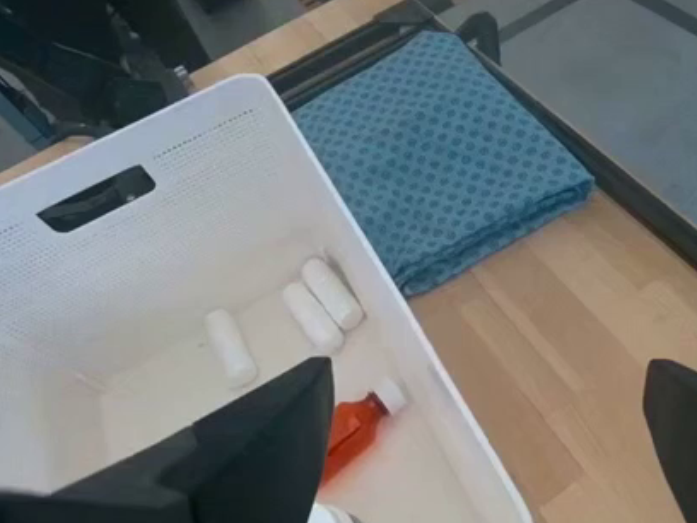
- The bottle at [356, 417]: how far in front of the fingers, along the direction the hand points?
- 29.0 centimeters
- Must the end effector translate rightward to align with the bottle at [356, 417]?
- Nope
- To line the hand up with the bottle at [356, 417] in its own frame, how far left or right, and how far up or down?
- 7.2 centimeters to the left / 19.5 centimeters down
